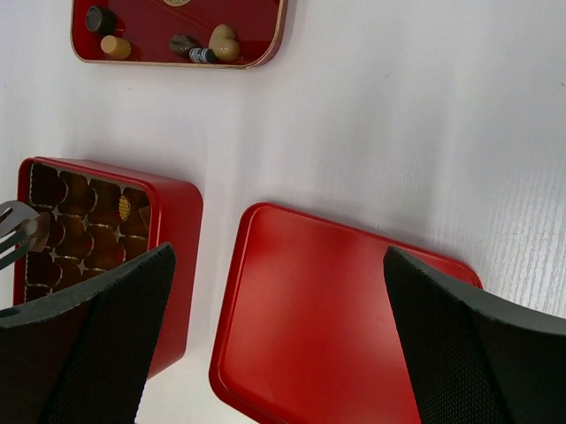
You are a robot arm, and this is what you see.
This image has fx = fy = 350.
the red lid L/R	Right
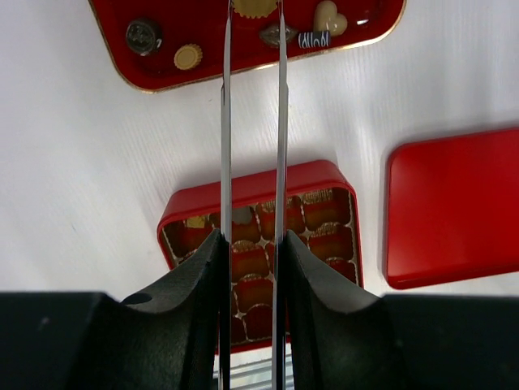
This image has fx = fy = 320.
the tan heart L/R	Right
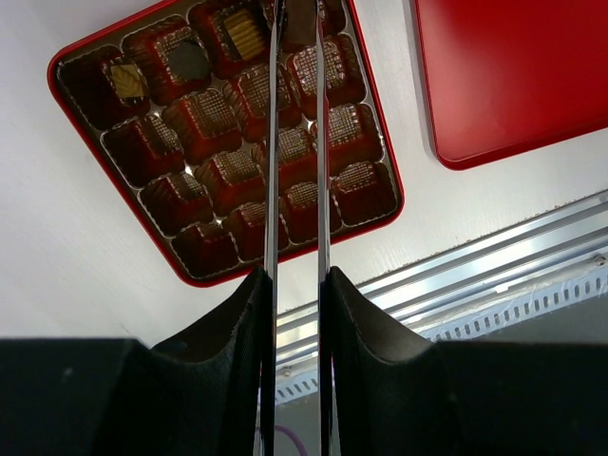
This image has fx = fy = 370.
the red tray at (516, 68) L/R	Right
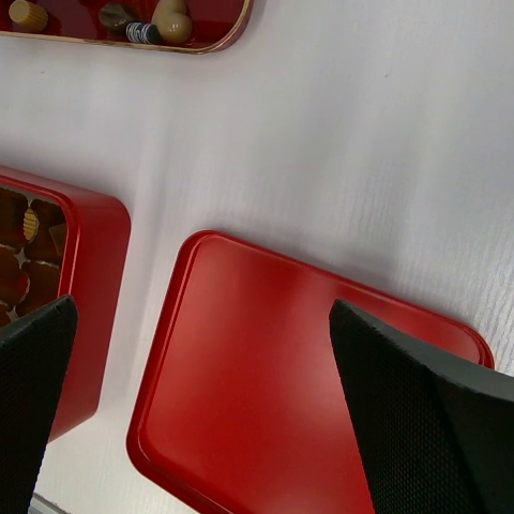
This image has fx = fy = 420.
the red lid L/R	Right
